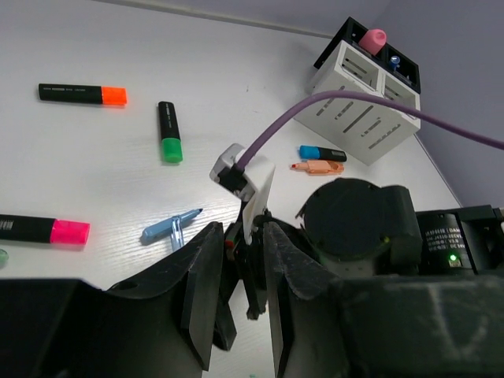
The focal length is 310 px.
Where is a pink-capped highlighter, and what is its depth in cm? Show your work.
Pixel: (16, 227)
Endpoints: (43, 243), (45, 218)
Size in pixels = sqrt((45 - 43)**2 + (243 - 218)**2) = 25 px
Physical size ~ 2.5 cm
Distance from the camera = focal length * physical size / size in pixels = 310 * 2.5 / 25 = 31.0 cm
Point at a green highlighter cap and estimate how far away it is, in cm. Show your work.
Pixel: (170, 145)
Endpoints: (172, 138), (172, 162)
Size in pixels = 162 - 138 = 24 px
Physical size ~ 3.5 cm
Distance from the camera = focal length * physical size / size in pixels = 310 * 3.5 / 24 = 45.2 cm
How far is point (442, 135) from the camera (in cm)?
77.7
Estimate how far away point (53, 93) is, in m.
0.39
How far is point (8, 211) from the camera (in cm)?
31.8
